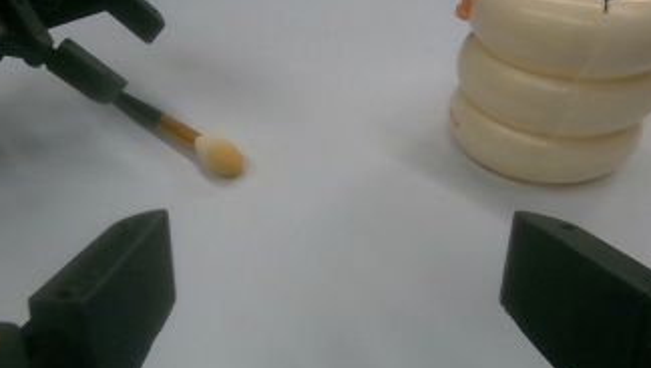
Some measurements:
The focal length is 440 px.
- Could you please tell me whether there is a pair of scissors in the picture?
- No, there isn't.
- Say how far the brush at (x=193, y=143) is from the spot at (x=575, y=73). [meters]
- About 0.212 metres
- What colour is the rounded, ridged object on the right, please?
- Cream.
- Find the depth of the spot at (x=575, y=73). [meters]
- About 0.205 metres
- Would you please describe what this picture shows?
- Dark gripper fingers are seen over a pale surface, with a small brush held by another dark gripper on the left and a ridged, cream-coloured object on the right.
